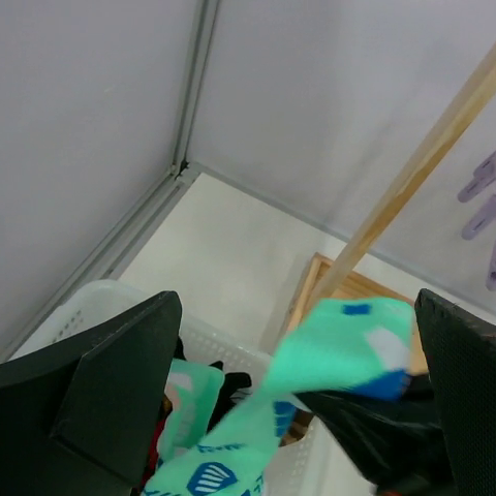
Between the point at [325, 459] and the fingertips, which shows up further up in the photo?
the fingertips

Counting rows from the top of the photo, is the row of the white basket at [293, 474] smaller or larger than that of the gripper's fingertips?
larger

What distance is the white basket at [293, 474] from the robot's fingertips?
39.7 cm

